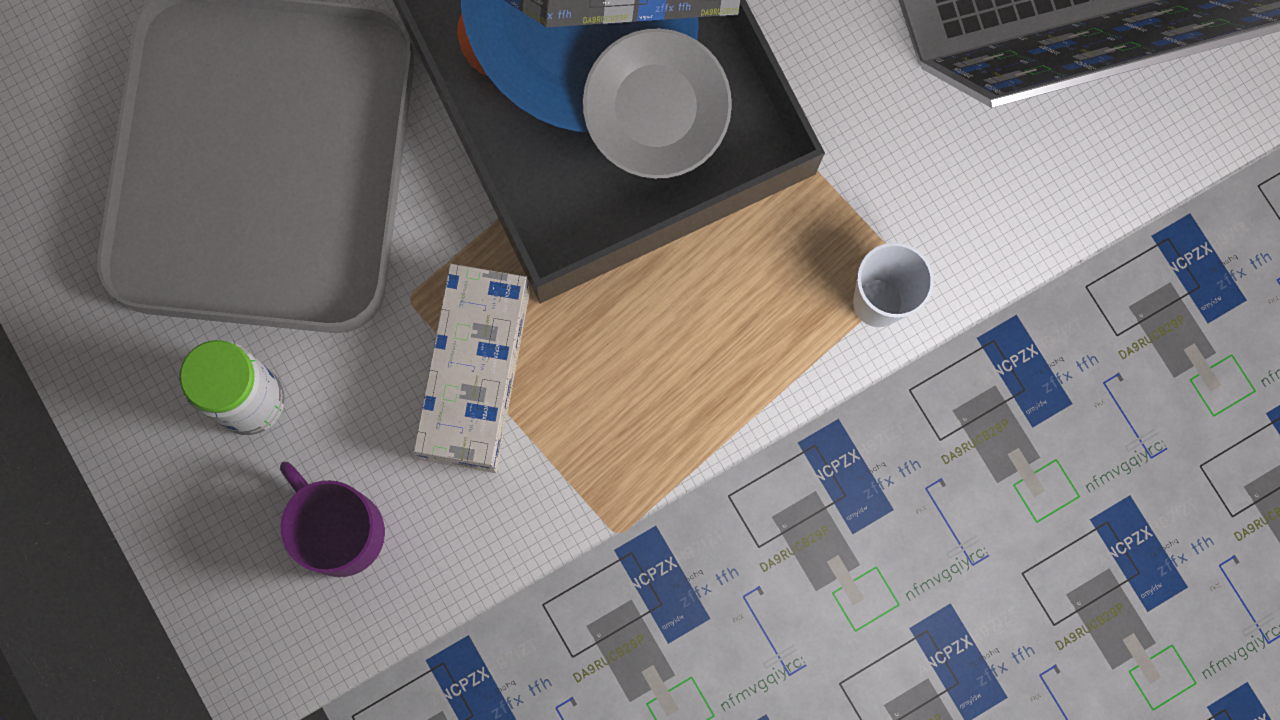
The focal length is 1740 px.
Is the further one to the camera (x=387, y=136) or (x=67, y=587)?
(x=387, y=136)

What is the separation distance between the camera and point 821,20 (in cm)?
173.8

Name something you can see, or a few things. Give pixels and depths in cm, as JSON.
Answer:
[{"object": "plate", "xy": [657, 103], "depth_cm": 165.6}, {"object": "mug", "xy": [330, 526], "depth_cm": 163.8}]

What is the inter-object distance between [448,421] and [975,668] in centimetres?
96.0

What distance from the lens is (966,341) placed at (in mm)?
2321

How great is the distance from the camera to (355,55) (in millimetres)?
1718

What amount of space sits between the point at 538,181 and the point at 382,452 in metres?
0.30

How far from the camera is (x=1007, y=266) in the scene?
1.70 metres

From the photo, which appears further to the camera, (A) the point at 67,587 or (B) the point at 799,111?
(B) the point at 799,111

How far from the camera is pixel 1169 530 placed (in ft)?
7.49

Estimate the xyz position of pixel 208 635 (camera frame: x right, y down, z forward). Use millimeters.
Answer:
(-403, 257, 1623)

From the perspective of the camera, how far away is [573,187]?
1700 millimetres

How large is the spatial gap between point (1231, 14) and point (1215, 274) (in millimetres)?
791

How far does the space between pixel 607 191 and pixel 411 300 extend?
0.716 ft

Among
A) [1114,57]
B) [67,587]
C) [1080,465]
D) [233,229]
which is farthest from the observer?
[1080,465]

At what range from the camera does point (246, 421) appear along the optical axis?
157.8 cm

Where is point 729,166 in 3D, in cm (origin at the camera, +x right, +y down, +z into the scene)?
(8.8, -19.0, 170.7)

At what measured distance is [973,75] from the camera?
1.62 m
